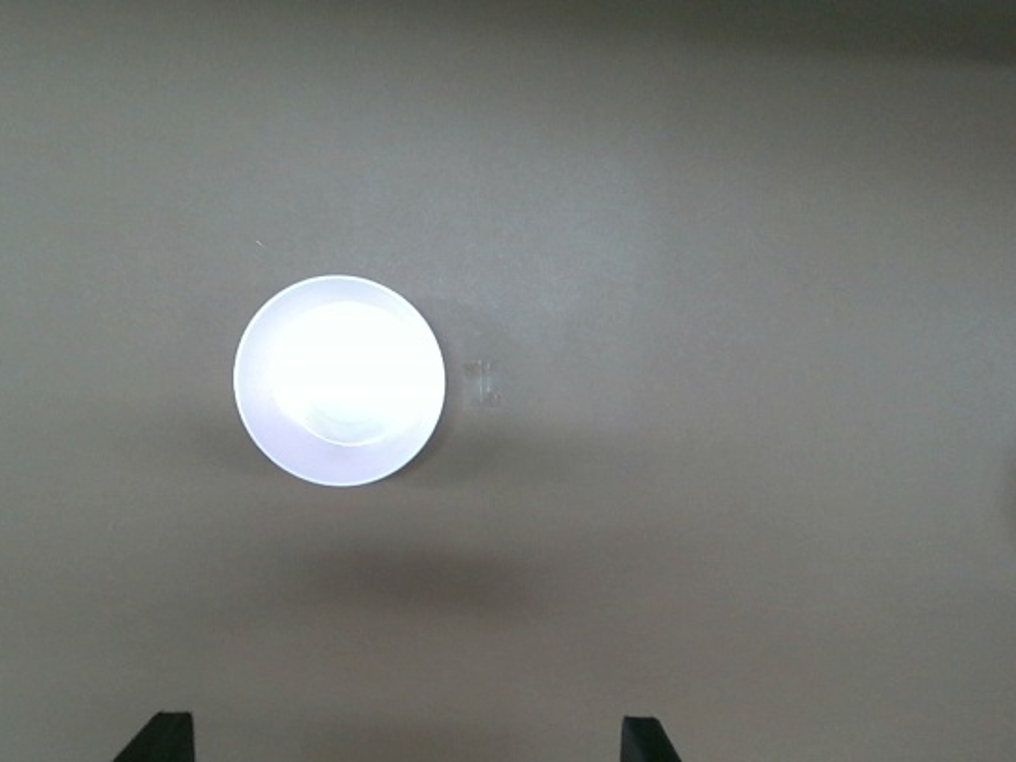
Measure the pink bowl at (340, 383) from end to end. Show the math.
Real span ≈ 12.7 cm
Opposite edges: (243, 333), (435, 429)
Span in pixels = √((435 - 243)² + (429 - 333)²) = 215 px
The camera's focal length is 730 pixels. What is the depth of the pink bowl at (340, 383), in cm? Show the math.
Distance = focal length · real span / span in pixels = 730 · 12.7 / 215 = 43.1 cm
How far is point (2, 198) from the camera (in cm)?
43.1
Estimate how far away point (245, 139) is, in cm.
42.9
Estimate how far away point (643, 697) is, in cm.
49.2
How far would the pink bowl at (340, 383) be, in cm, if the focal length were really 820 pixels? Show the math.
Distance = focal length · real span / span in pixels = 820 · 12.7 / 215 = 48.4 cm
